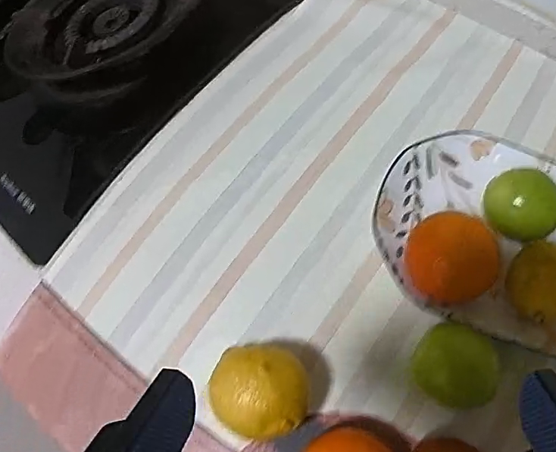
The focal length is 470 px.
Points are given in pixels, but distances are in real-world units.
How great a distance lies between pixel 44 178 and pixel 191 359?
0.750 feet

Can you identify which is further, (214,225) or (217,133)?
(217,133)

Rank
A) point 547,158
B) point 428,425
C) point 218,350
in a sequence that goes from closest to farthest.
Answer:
point 428,425, point 218,350, point 547,158

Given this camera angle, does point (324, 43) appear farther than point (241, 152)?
Yes

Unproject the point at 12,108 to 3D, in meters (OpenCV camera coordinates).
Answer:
(-0.304, -0.131, 0.454)

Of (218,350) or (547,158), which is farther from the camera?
(547,158)

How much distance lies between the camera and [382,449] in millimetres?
245

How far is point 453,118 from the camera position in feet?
1.264

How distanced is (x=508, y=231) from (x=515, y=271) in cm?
3.3

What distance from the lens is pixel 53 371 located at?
329mm

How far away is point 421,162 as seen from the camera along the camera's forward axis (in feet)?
1.136

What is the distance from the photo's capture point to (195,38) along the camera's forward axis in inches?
18.03

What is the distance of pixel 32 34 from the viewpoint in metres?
0.455

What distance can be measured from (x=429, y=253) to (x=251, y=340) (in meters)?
0.137

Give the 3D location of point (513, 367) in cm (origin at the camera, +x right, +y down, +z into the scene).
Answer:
(16.5, 10.1, 28.9)

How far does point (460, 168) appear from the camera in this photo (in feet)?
1.147

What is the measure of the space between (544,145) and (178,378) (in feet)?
1.254

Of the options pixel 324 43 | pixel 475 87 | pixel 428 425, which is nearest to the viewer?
pixel 428 425

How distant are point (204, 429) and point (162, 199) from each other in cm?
18.5

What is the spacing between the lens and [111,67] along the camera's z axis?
430 millimetres

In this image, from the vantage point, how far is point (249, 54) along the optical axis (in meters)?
0.441

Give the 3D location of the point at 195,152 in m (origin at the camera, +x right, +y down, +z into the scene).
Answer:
(-0.073, -0.063, 0.397)

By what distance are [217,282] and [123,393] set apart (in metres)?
0.111
